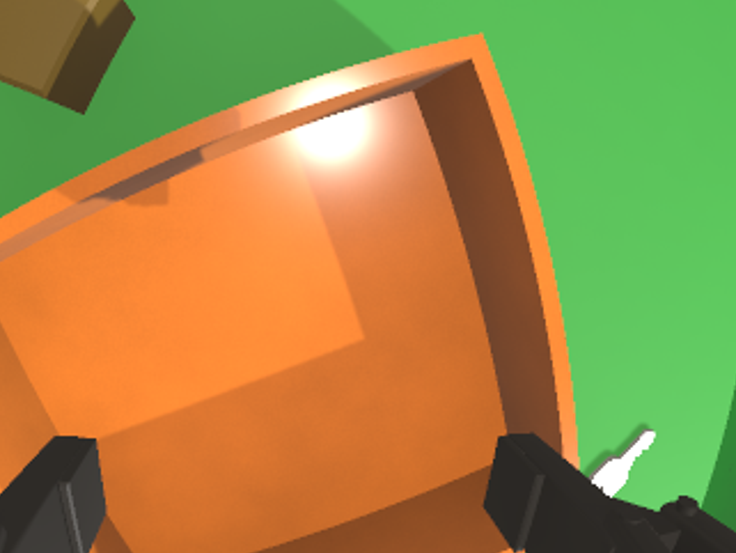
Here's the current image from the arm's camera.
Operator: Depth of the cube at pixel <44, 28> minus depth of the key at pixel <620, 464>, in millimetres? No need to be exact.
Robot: approx. -98 mm
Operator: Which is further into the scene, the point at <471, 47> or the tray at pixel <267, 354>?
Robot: the tray at pixel <267, 354>
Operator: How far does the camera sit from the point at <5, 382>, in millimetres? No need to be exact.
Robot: approx. 118 mm
